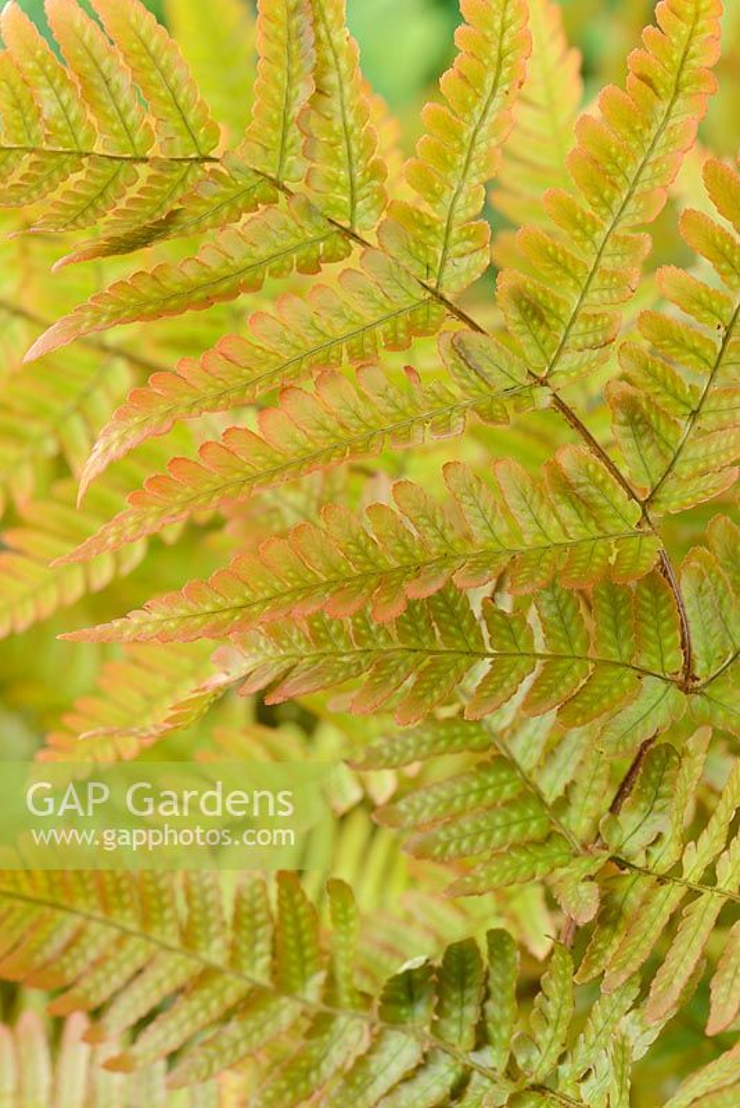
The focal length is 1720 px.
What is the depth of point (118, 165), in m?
0.298
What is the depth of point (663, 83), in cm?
28.6
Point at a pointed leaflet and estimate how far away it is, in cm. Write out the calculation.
Position in the image: (369, 561)
Endpoints: (78, 636), (627, 524)
Size in pixels = √((627 - 78)² + (636 - 524)²) = 560 px
Actual size ≈ 10.0 cm
Depth = focal length × actual size / size in pixels = 1720 × 10.0 / 560 = 30.7 cm
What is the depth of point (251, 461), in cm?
30.5
